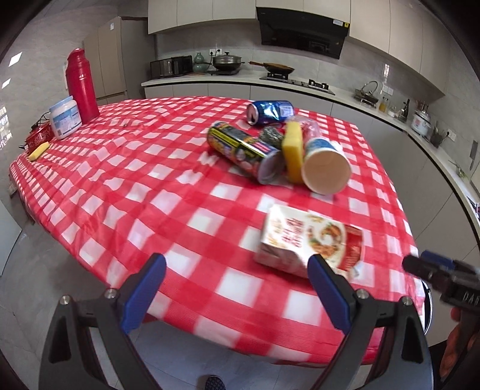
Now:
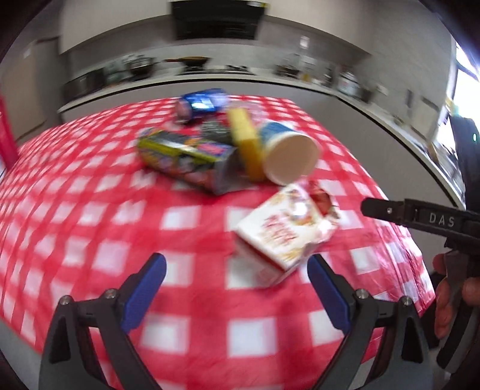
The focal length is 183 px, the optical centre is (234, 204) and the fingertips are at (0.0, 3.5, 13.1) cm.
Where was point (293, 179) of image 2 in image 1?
[324, 189]
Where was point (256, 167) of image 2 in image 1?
[296, 171]
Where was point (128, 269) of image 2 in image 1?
[174, 213]
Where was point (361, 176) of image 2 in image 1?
[392, 206]
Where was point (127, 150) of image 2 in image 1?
[200, 134]
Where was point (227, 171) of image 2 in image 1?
[272, 168]
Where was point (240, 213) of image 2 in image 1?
[272, 201]
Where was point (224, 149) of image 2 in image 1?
[271, 150]
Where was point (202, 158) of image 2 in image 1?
[252, 152]
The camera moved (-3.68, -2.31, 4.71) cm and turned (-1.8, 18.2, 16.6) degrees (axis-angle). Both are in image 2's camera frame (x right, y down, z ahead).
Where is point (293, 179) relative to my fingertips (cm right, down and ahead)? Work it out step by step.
In image 1: (324, 189)
Lens distortion: too large to triangulate
Depth: about 21.9 cm
Right of the camera: about 7.4 cm
Down from the camera: about -3.2 cm
Offset = (right, down, depth) - fingertips = (7.4, -3.2, 21.9) - (0.0, 3.5, 13.1) = (7.4, -6.7, 8.8) cm
Would closing now pinch that exact spot? no
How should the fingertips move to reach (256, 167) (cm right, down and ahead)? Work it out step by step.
In image 1: (296, 171)
Lens distortion: too large to triangulate
Depth: about 20.1 cm
Right of the camera: about 2.5 cm
Down from the camera: about -4.2 cm
Offset = (right, down, depth) - fingertips = (2.5, -4.2, 20.1) - (0.0, 3.5, 13.1) = (2.5, -7.7, 7.0) cm
Would closing now pinch that exact spot? no
